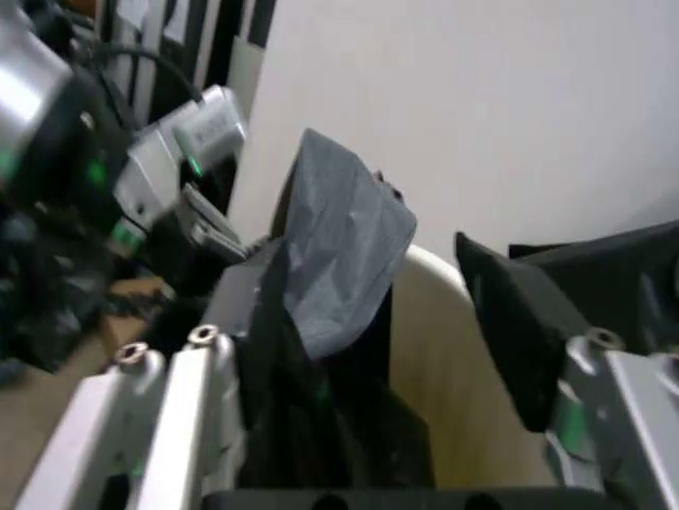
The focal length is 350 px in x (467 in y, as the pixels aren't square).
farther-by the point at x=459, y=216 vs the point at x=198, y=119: 24.1cm
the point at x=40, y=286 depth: 61.1cm
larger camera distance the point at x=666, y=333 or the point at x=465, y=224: the point at x=465, y=224
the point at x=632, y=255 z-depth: 31.7cm
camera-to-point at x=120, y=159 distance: 20.5cm
